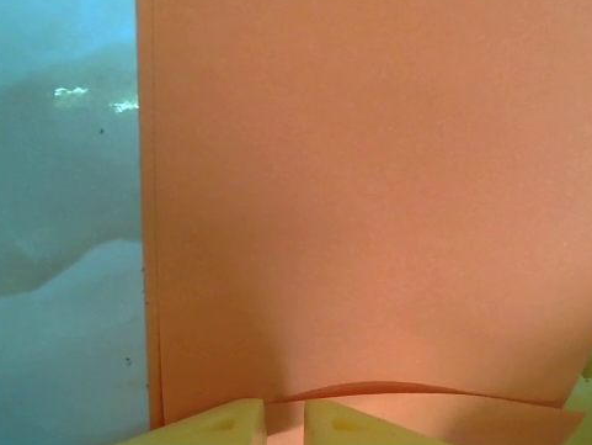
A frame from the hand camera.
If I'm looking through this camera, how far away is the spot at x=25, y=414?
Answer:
About 65mm from the camera.
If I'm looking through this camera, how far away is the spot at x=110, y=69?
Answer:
About 61mm from the camera.
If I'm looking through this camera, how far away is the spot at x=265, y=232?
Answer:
About 79mm from the camera.
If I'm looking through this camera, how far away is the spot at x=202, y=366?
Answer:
About 80mm from the camera.
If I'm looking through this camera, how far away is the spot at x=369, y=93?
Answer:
About 82mm from the camera.
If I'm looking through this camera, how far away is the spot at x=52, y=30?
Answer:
About 56mm from the camera.
